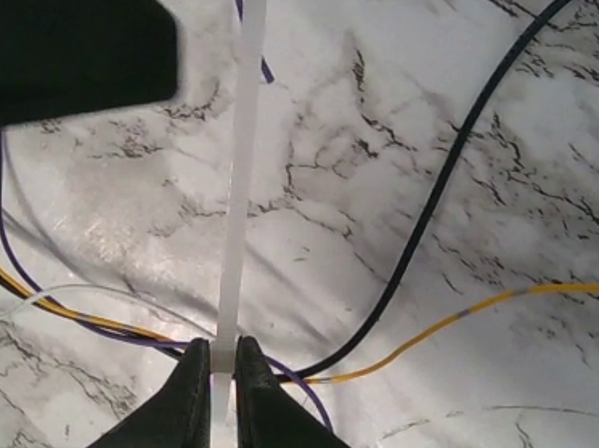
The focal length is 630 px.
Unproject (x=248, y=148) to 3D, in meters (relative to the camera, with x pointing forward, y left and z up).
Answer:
(0.185, 0.015, 0.022)

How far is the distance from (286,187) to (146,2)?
0.10 meters

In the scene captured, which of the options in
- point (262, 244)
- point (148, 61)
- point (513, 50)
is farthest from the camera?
point (262, 244)

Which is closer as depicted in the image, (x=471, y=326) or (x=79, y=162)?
(x=471, y=326)

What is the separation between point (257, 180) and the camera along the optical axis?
187 millimetres

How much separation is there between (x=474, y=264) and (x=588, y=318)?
0.105ft

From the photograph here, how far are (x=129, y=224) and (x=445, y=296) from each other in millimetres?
98

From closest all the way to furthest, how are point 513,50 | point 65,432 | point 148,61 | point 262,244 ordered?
1. point 148,61
2. point 513,50
3. point 262,244
4. point 65,432

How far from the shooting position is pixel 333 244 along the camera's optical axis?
0.604 ft

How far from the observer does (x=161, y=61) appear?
0.09m

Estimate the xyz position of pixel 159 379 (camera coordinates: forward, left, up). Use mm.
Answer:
(201, 46, -51)

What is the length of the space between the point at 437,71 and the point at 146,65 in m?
0.10

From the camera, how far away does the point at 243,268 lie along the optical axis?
0.19 meters

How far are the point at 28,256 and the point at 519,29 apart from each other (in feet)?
0.54

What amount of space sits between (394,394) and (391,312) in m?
0.03

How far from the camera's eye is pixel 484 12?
0.554ft

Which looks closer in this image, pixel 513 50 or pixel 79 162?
pixel 513 50

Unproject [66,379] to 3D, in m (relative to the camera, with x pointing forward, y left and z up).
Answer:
(0.209, 0.081, -0.054)

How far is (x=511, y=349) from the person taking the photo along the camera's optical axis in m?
0.18

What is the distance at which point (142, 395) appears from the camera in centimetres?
20.4

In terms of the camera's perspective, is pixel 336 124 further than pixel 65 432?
No

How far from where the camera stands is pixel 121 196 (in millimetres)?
197

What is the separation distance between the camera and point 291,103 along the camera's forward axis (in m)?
0.18
